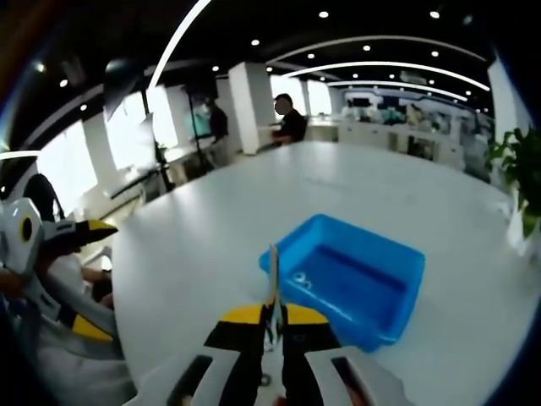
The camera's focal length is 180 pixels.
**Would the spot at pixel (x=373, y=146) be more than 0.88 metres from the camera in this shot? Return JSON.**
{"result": true}

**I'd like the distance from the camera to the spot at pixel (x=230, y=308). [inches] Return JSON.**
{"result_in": 8.0}

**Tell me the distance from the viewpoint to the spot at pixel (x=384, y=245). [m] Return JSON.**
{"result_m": 0.194}

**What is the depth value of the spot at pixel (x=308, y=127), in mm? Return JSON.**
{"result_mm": 2911}

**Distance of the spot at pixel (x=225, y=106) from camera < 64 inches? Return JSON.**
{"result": false}

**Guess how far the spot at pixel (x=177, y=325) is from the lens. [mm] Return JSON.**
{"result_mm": 180}

